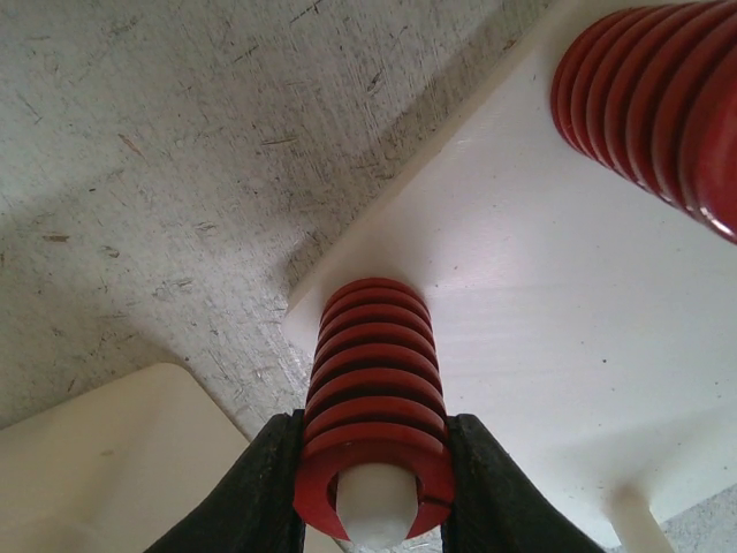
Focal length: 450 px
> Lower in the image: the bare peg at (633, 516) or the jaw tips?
the bare peg at (633, 516)
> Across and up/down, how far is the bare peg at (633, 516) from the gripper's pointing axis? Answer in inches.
right 3.4 inches; down 2.6 inches
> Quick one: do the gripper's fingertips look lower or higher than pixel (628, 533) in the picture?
higher
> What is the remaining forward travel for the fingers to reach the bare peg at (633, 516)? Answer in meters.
0.032 meters
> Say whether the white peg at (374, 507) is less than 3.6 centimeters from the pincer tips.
yes
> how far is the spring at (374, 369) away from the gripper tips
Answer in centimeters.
1.9 centimeters
